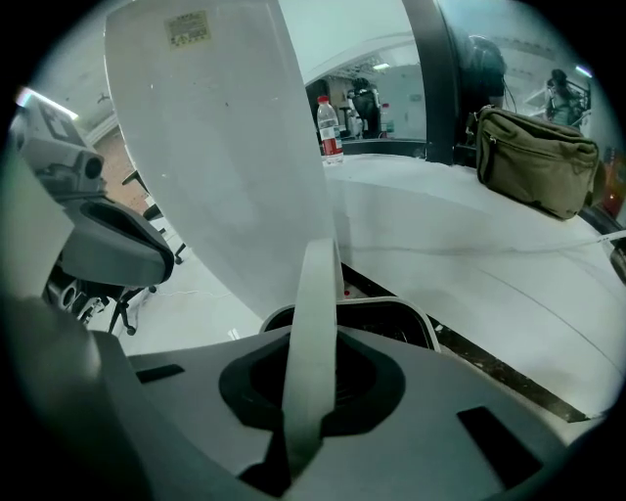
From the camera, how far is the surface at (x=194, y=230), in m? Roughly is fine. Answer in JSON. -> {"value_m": 0.18}
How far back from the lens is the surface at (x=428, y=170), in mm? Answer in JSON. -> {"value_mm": 266}
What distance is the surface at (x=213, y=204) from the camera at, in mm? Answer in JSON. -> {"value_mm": 185}
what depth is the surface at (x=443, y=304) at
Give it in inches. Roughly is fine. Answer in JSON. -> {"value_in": 10}
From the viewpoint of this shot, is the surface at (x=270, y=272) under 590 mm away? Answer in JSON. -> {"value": true}
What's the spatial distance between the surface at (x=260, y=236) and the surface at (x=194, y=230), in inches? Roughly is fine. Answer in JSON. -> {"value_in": 4}
